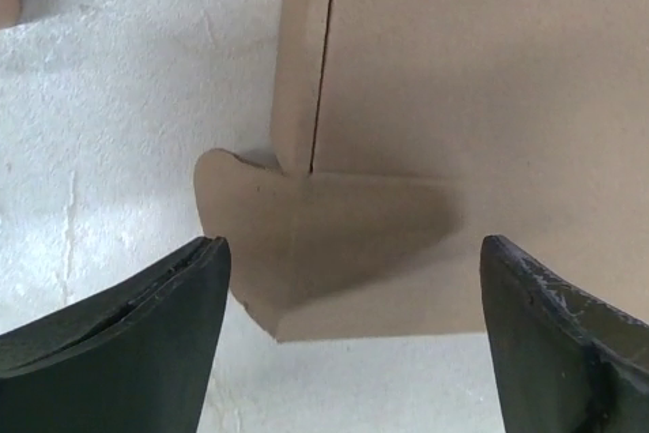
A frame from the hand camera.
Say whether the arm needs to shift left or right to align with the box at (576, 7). That's right.
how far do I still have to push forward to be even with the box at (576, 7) Close to 50 mm.
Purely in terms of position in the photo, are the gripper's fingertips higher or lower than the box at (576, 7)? The gripper's fingertips are lower in the photo.
